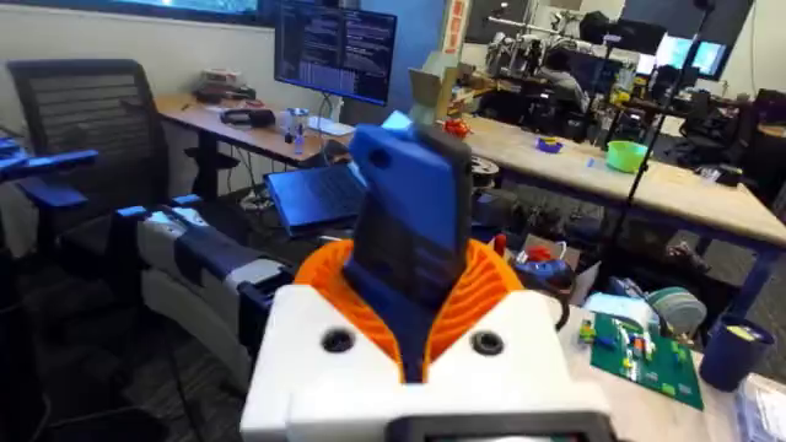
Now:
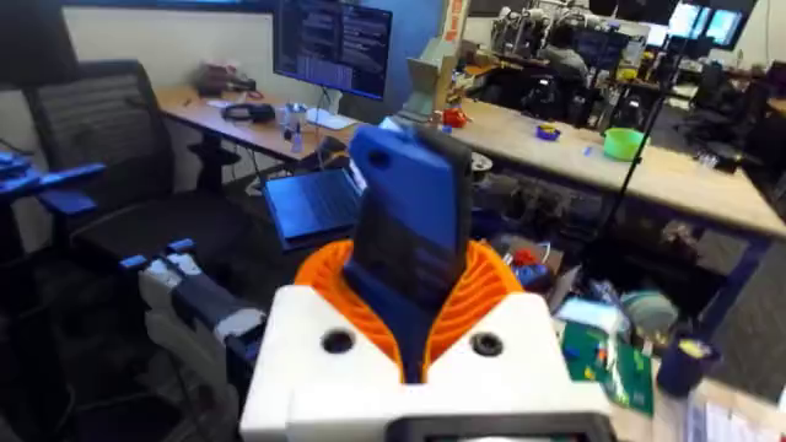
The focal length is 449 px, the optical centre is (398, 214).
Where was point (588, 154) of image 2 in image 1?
[592, 165]
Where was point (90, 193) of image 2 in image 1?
[80, 189]
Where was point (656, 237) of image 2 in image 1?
[660, 252]
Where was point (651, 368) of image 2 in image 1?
[692, 359]
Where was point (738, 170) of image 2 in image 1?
[740, 185]
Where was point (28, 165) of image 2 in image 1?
[17, 148]
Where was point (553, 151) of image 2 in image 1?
[556, 162]
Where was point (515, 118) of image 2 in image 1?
[515, 132]
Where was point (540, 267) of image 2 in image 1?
[559, 263]
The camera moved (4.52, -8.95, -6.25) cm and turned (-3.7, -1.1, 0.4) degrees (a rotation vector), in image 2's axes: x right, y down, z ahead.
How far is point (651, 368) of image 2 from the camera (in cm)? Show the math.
Match in image 1: (692, 359)
Lens distortion: small
With the camera's turn undone = (692, 359) rotated by (3.7, 1.1, -0.4) degrees = (700, 327)
Disparity in x = 700 - 651 = 49 px
Pixels from centre = 700 - 398 = 302 px
Depth = (focal length * move right - pixels from centre * move ahead) / disparity = (449 * 4.52 - 302 * (-6.25)) / 49 = (2029.48 - (-1887.5)) / 49 = 3916.98 / 49 = 79.9 cm
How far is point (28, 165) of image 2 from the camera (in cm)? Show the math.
Match in image 1: (17, 148)
Lens distortion: small
With the camera's turn undone = (17, 148) rotated by (3.7, 1.1, -0.4) degrees = (27, 122)
Disparity in y = 122 - 165 = -43 px
Pixels from centre = 122 - 214 = -92 px
Depth = (focal length * move down - pixels from centre * move ahead) / disparity = (449 * (-8.95) - (-92) * (-6.25)) / (-43) = (-4018.55 - 575) / (-43) = -4593.55 / (-43) = 106.8 cm
